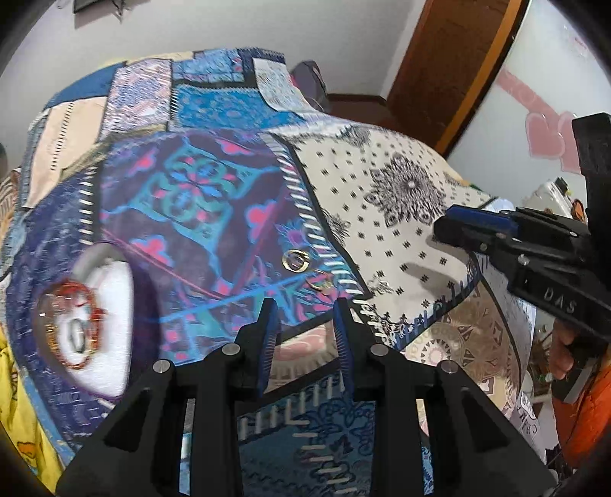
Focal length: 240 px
Tell me: the point at (x=453, y=367) or the patchwork quilt at pixel (x=214, y=214), which is nearer the camera? Pretty sure it's the point at (x=453, y=367).
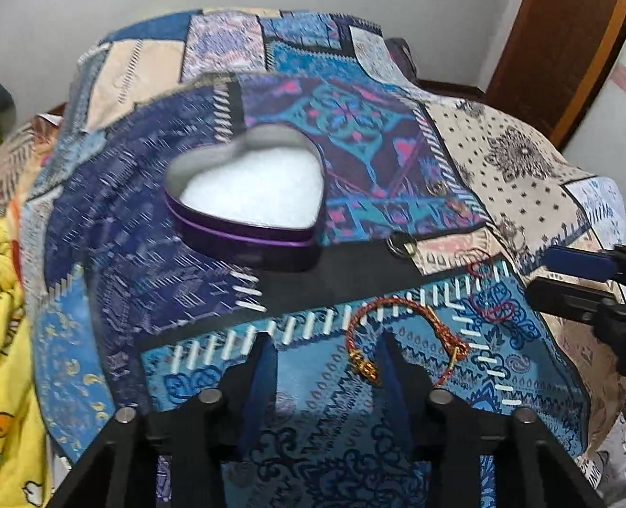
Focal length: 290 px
Tell me: the quilt at pixel (x=334, y=456) or the heart-shaped tin at pixel (x=248, y=208), which is nearer the camera? Pretty sure it's the quilt.
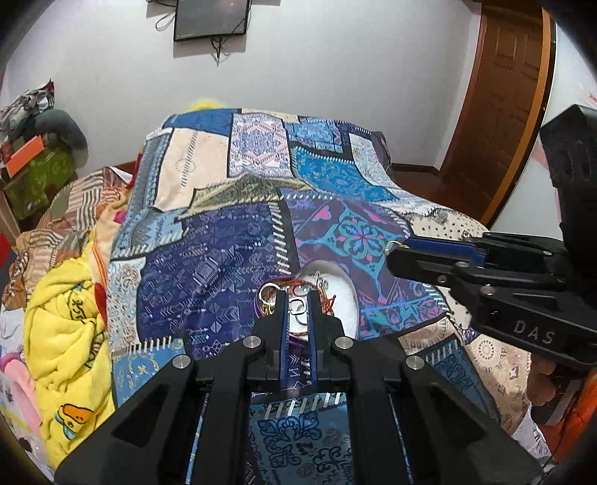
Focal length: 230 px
Tell me: the point at (x=360, y=174) or the point at (x=431, y=132), which is nearer the camera? Pretty sure it's the point at (x=360, y=174).
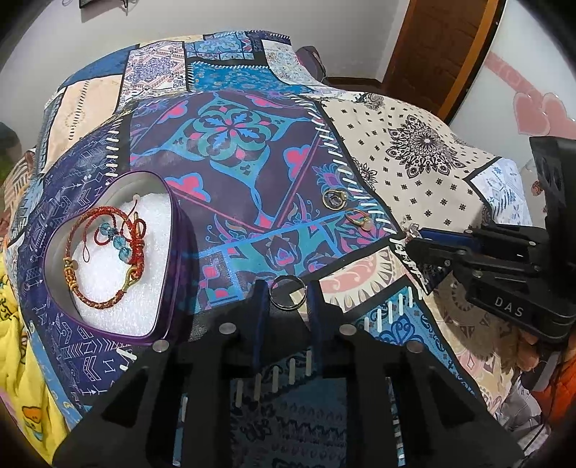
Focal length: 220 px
Tell me: the purple heart-shaped tin at pixel (x=169, y=252) or the point at (x=317, y=157), which is nearer the camera? Pretty sure it's the purple heart-shaped tin at pixel (x=169, y=252).
